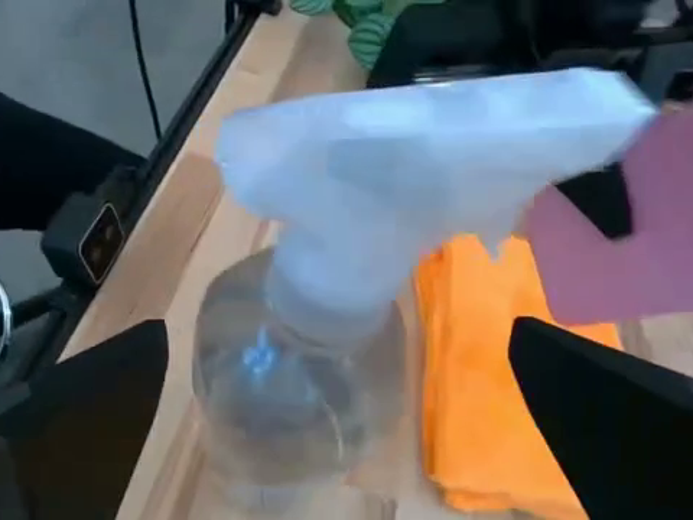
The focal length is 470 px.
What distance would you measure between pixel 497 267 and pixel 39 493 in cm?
35.5

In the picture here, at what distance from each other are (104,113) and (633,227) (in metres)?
1.595

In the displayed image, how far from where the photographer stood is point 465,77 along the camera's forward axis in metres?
0.224

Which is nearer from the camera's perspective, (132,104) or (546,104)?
(546,104)

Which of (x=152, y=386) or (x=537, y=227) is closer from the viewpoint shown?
(x=152, y=386)

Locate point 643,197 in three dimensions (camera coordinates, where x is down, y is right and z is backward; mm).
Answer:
(-26, 124, -209)

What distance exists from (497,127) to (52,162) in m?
0.645

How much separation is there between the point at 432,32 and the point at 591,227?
4.69 inches

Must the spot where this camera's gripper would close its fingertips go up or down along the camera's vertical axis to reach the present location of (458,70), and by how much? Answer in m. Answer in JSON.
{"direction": "up", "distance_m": 0.106}

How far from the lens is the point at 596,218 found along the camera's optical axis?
8.89 inches

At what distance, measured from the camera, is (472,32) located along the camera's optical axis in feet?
0.652

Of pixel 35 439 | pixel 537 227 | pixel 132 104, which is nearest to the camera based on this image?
pixel 35 439

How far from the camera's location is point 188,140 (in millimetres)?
412

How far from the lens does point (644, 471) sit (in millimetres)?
76

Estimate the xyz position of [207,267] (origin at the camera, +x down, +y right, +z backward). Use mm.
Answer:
(6, -106, -346)

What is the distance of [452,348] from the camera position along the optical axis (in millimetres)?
330

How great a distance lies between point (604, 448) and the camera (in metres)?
0.084

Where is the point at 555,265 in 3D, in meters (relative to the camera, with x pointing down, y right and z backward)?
(0.003, 0.110, -0.260)

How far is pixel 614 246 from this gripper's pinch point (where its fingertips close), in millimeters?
169

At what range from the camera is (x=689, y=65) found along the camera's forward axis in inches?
8.96

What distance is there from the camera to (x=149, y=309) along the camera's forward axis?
12.50 inches

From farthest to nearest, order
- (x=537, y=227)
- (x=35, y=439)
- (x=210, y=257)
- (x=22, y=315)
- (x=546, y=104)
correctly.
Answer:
(x=22, y=315)
(x=210, y=257)
(x=537, y=227)
(x=546, y=104)
(x=35, y=439)

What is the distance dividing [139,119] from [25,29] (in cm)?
62.7

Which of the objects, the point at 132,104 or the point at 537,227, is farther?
the point at 132,104

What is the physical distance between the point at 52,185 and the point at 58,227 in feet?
1.212

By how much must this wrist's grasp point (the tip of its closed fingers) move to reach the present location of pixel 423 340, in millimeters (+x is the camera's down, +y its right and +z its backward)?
(39, 56, -237)

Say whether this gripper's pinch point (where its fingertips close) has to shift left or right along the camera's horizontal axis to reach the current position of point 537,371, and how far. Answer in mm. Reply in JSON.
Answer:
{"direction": "right", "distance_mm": 40}
